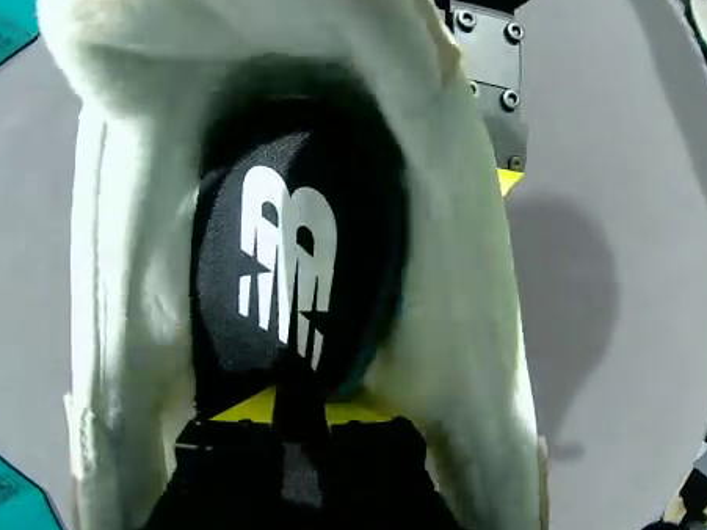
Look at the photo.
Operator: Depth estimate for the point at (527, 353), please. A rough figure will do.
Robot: 13 cm
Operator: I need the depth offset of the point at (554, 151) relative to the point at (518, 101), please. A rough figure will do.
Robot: 6 cm
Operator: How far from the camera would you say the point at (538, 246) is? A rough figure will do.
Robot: 13 cm
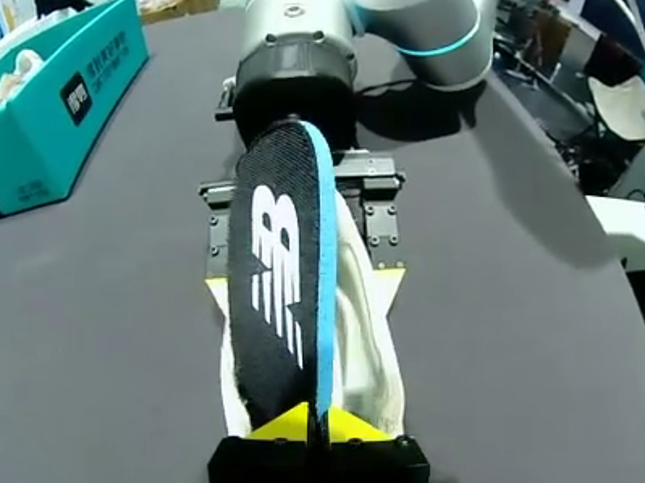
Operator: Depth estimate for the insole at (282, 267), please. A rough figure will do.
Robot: 12 cm
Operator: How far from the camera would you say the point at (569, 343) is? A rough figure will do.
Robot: 23 cm
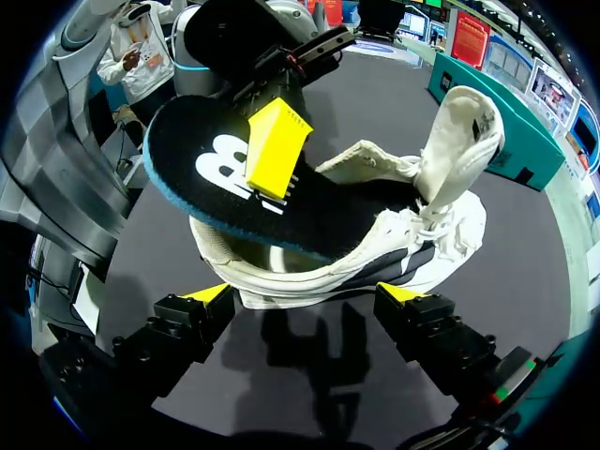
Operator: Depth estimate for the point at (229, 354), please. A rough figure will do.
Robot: 15 cm
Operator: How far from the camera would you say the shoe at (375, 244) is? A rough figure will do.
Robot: 10 cm
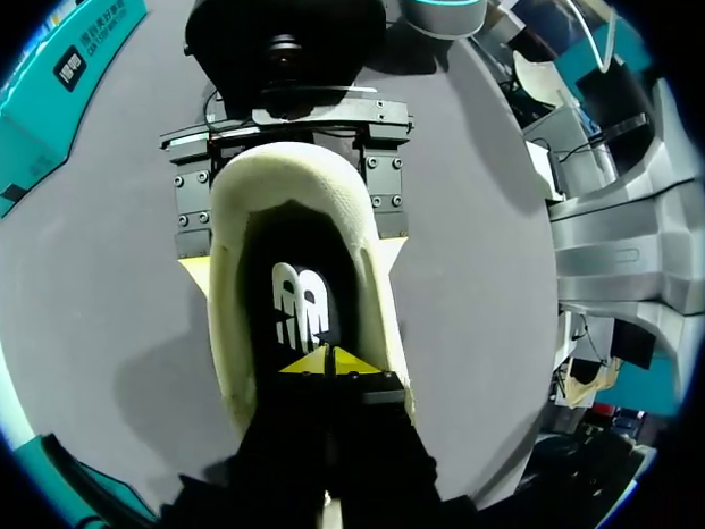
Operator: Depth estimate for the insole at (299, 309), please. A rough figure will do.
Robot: 12 cm
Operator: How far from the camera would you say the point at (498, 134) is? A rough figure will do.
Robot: 24 cm
